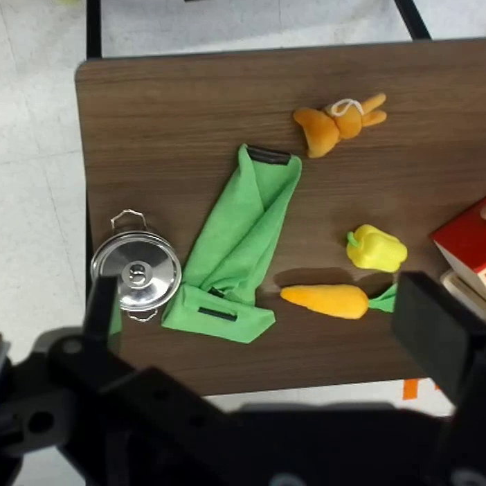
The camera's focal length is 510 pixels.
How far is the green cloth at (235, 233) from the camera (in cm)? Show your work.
Real size ≈ 23.7 cm
Edges: (214, 336), (254, 147)
Apparent size = √((254 - 214)² + (336 - 147)²) = 193 px
Distance = focal length × real size / apparent size = 510 × 23.7 / 193 = 62.6 cm
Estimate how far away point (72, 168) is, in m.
1.322
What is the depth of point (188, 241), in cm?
60.2
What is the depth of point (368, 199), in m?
0.595
